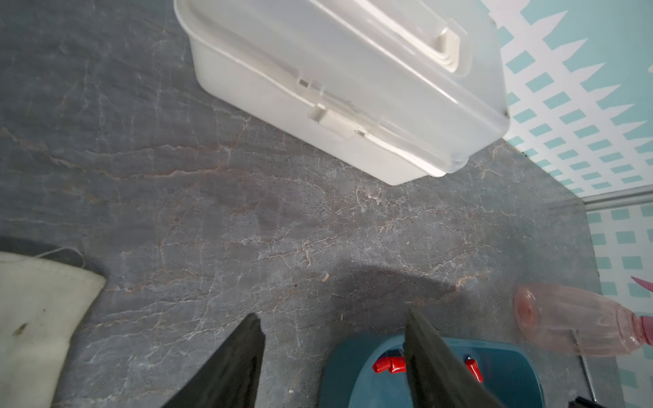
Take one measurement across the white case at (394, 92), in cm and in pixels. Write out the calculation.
Actual size ≈ 25.5 cm
Endpoints: (208, 92), (504, 92)
Size in the image = 504 - 208 = 296 px
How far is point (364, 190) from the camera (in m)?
0.273
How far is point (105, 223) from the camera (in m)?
0.160
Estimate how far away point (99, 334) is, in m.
0.147
